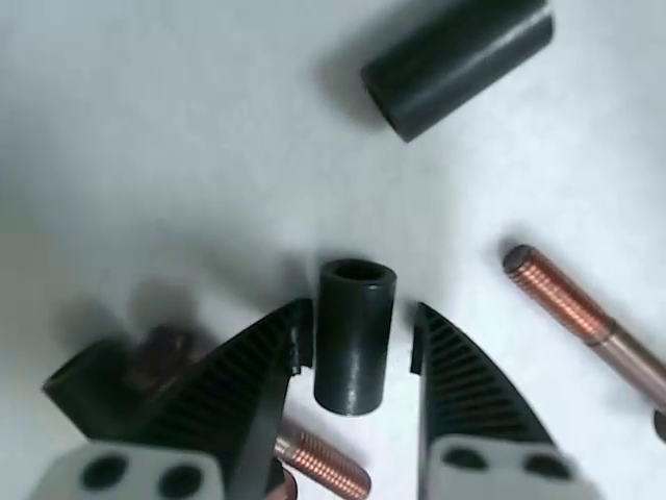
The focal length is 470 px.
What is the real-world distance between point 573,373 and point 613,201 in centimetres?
4.4

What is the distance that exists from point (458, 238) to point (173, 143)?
0.065 metres

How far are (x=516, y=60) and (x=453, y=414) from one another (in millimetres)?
65

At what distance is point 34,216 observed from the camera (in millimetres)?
101

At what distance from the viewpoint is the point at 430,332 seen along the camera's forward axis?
0.342ft

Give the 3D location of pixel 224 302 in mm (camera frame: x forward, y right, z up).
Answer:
(109, -27, -12)

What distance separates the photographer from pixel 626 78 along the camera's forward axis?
0.096m

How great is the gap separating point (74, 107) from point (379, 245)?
6.9cm

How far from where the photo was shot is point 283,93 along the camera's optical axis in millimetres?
94

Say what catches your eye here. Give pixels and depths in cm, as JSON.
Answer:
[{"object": "short black sleeve", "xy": [354, 302], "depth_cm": 9.9}]

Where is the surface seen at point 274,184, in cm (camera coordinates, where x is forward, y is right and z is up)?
(10.0, -1.5, 1.4)

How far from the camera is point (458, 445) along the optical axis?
7.8cm

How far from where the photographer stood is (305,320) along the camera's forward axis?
10.9 centimetres

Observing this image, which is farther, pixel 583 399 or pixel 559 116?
pixel 583 399

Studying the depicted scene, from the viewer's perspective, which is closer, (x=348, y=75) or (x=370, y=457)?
(x=348, y=75)

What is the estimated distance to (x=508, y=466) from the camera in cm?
7.2

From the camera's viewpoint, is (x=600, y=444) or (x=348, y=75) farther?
(x=600, y=444)

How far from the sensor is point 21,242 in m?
0.103
